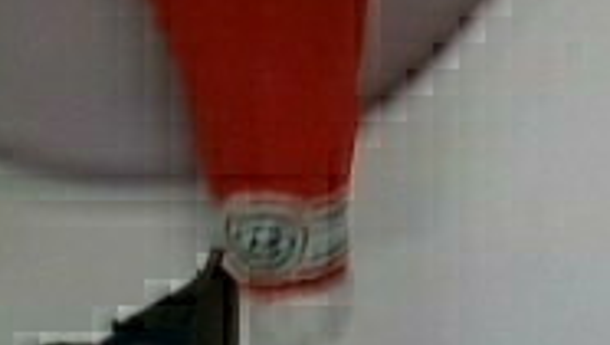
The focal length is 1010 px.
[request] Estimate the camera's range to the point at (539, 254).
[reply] Approximately 286 millimetres
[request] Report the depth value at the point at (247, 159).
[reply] Approximately 261 millimetres
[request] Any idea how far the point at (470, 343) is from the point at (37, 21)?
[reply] Approximately 150 millimetres
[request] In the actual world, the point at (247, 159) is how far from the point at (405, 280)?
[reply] Approximately 59 millimetres
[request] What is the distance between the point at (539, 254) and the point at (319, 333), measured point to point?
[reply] Approximately 65 millimetres
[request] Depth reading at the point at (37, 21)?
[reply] Approximately 282 millimetres
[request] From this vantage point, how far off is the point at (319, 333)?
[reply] Approximately 281 millimetres
